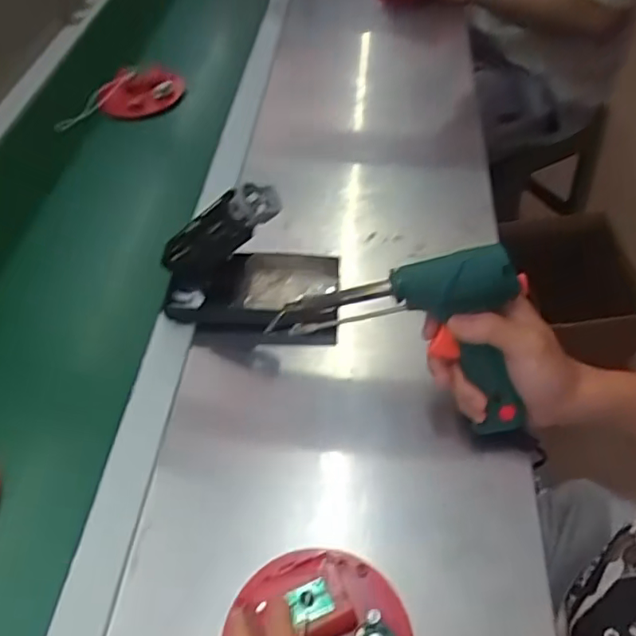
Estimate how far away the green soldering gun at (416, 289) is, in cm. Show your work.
Edge pixels: (284, 305), (504, 305)
True span ≈ 17.1 cm
Span in the image = 504 − 284 = 220 px
Focal length ≈ 550 px
Depth = focal length × true span / span in the image = 550 × 17.1 / 220 = 42.8 cm
